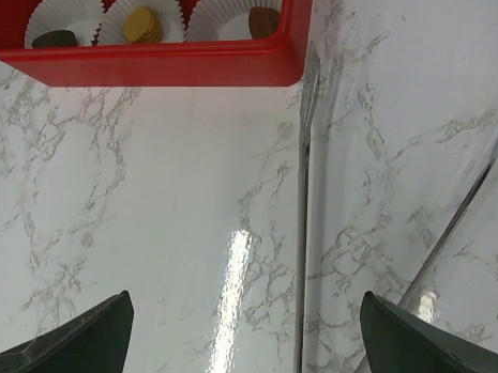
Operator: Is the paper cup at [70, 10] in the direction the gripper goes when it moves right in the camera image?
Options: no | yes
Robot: no
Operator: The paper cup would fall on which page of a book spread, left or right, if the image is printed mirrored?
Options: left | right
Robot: right
